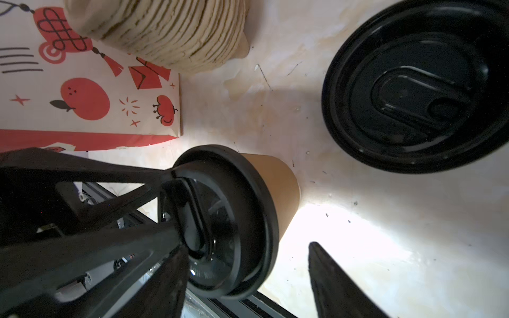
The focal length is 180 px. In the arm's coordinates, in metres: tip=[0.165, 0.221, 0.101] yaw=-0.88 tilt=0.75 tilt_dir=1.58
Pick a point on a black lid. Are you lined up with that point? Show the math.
Black lid: pixel (416, 108)
Spot straight below the gripper: (249, 254)
Error right in the image ~ 0.072 m
Error up in the image ~ 0.076 m
Image right, in the arm's axes = (cos(yaw), sin(yaw)) = (cos(-0.88), sin(-0.88)) = (0.637, -0.771)
Image up, in the arm's axes = (-sin(yaw), cos(yaw)) = (0.771, 0.637)
Move = error right * image right + error up * image up = 0.072 * (0.637, -0.771) + 0.076 * (0.771, 0.637) = (0.104, -0.007) m
Goal = tip + move = (0.165, 0.221) + (0.104, -0.007) = (0.269, 0.214) m
Distance to move = sqrt(0.104**2 + (-0.007)**2) = 0.104 m
Lined up (within 0.02 m)? 0.104 >= 0.02, so no
